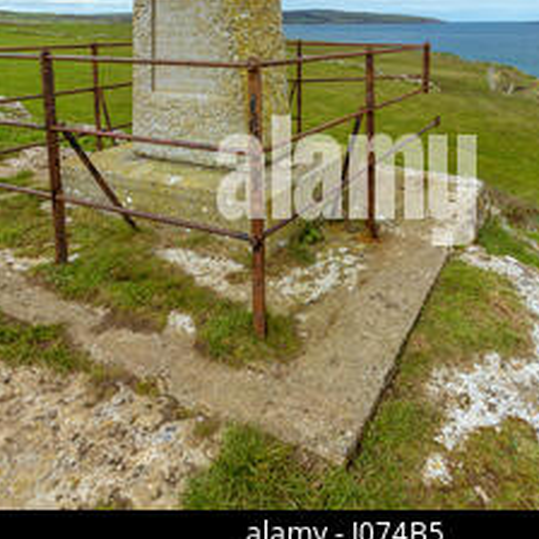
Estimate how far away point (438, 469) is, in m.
2.959
